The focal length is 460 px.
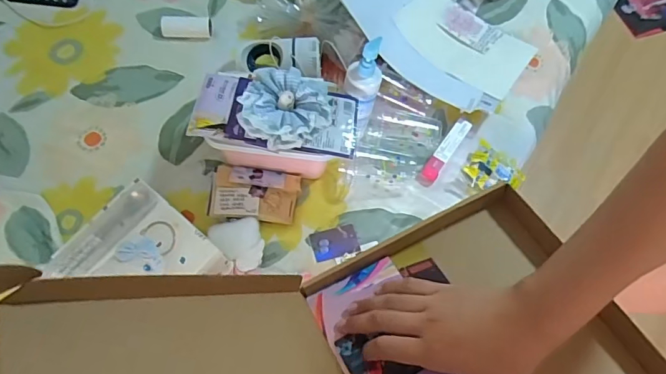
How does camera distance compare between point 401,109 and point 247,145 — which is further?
point 401,109

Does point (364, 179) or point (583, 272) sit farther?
point (364, 179)

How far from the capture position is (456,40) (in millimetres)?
1011

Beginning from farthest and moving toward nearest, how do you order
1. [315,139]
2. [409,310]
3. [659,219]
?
[315,139]
[409,310]
[659,219]

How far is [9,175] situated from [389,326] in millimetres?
799

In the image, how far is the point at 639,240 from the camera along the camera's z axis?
0.34 m

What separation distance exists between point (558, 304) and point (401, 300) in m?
0.13

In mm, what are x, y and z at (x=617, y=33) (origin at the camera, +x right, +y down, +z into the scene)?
(941, -506, 1515)

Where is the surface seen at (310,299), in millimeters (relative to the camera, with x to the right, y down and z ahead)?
(-23, 116, 472)

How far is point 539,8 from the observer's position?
1.14m

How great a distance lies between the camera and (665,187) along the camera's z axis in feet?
1.07

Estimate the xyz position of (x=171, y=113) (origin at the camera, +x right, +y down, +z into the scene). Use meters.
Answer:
(-0.330, -0.149, 0.934)

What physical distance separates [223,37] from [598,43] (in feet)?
4.04

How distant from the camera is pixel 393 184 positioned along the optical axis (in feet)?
2.91

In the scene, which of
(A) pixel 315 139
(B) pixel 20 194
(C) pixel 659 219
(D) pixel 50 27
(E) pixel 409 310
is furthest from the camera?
(D) pixel 50 27

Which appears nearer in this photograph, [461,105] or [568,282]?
[568,282]

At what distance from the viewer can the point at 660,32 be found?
59.93 inches

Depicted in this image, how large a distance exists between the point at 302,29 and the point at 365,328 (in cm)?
74.9

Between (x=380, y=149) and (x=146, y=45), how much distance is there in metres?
0.55

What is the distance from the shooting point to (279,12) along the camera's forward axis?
98.3 cm

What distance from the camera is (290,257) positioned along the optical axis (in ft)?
2.71

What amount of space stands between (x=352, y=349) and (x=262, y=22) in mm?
770

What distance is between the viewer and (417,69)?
0.94 m
